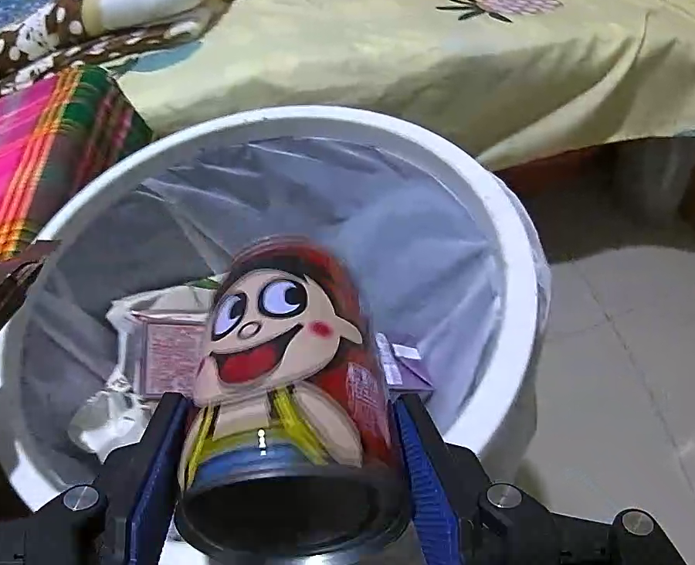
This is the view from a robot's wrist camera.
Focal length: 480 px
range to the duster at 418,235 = Duster not visible.
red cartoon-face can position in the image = 290,348
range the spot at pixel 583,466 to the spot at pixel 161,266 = 60 centimeters.
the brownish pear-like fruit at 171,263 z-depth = Not in view.
